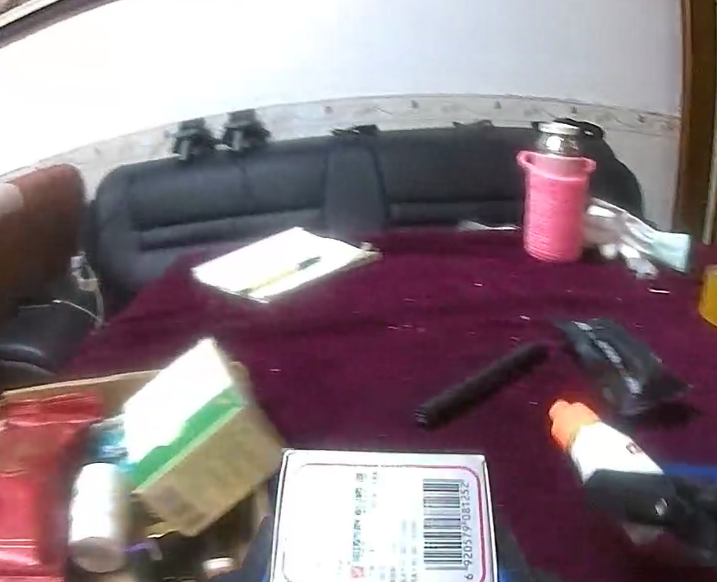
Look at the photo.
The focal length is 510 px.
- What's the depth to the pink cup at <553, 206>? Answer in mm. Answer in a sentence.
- The distance between the lens and the pink cup at <553, 206> is 615 millimeters.
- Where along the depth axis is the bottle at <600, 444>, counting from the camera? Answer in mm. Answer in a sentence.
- The distance from the camera to the bottle at <600, 444> is 172 millimeters.
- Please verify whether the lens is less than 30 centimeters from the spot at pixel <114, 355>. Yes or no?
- No
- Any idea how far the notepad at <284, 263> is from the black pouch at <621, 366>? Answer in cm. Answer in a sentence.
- The 3D distance between the notepad at <284, 263> and the black pouch at <621, 366> comes to 44.0 centimeters.
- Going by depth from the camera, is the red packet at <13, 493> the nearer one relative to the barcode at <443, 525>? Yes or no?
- No
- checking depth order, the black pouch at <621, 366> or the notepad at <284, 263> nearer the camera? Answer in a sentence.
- Between the black pouch at <621, 366> and the notepad at <284, 263>, the one that comes first in depth is the black pouch.
